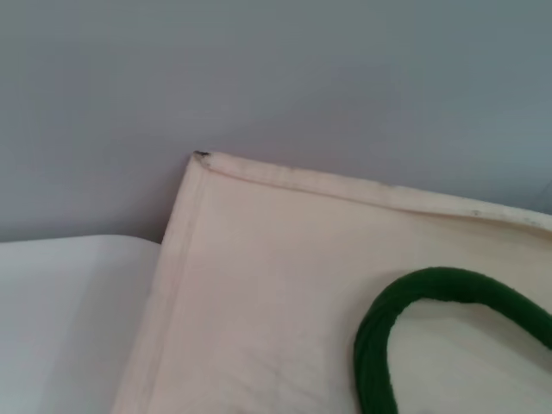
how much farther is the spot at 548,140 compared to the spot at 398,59 0.04 m
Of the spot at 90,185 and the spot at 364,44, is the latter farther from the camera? no
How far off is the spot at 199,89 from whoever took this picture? 0.19 m
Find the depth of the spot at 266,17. 0.17 m
